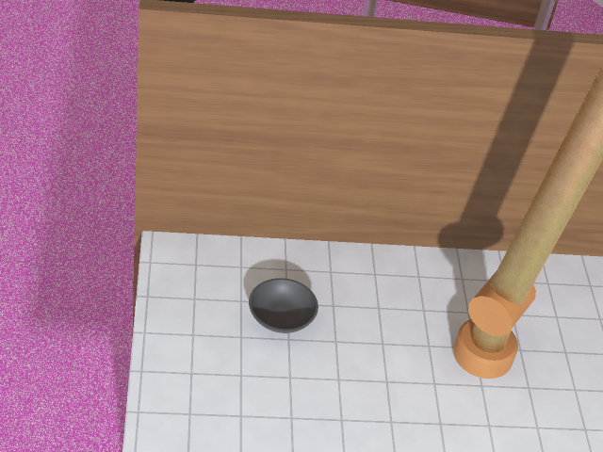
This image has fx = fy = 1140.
the bowl at pixel (283, 305) depth estimate:
1.46 m.
distance from camera to the surface at (453, 346):
1.44 m.
estimated depth of the surface at (294, 170):
1.46 m.
the surface at (567, 234) depth:
1.56 m.
3D distance between the surface at (371, 347) and the bowl at pixel (283, 305):
0.13 m.
estimated 3D distance, the surface at (453, 346) to the surface at (567, 234):
0.25 m.
viewer distance to the surface at (444, 206):
1.52 m.
the surface at (268, 124) distance from lens:
1.41 m.
